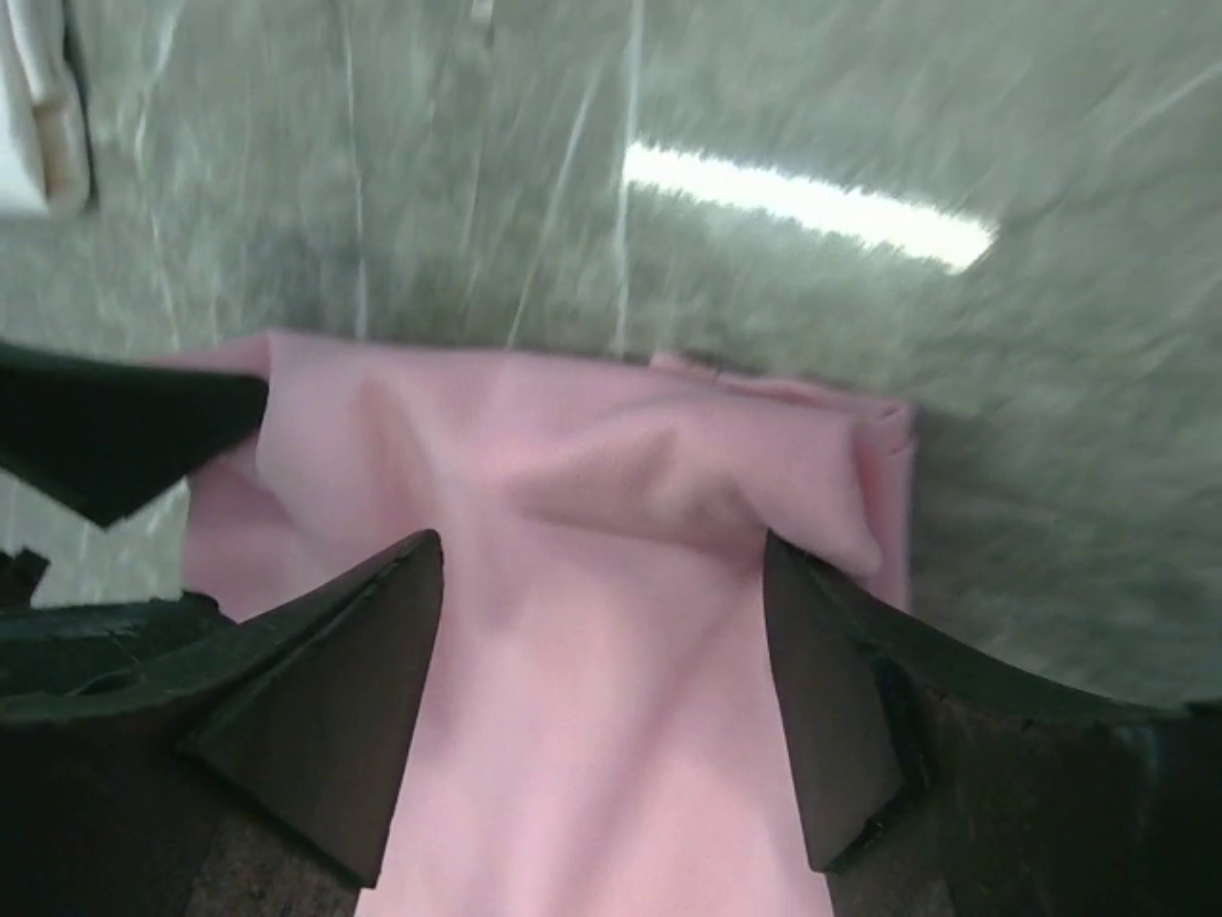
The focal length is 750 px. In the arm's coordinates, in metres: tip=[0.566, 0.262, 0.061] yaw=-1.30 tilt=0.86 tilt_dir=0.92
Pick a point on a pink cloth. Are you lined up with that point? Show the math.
Pink cloth: pixel (600, 765)
Where the gripper would land if it went straight down: (645, 526)
Offset right in the picture ~ -0.014 m
Offset up in the picture ~ -0.067 m
Picture right, in the arm's axes = (cos(yaw), sin(yaw)) = (cos(-1.30), sin(-1.30)) = (0.267, -0.964)
Picture up, in the arm's axes = (-sin(yaw), cos(yaw)) = (0.964, 0.267)
Move = offset right * picture right + offset up * picture up = -0.014 * (0.267, -0.964) + (-0.067) * (0.964, 0.267) = (-0.068, -0.004) m
Goal = tip + move = (0.566, 0.262) + (-0.068, -0.004) = (0.498, 0.258) m
Distance to move = sqrt((-0.068)**2 + (-0.004)**2) = 0.068 m
Lined up (within 0.02 m)? 0.068 >= 0.02, so no
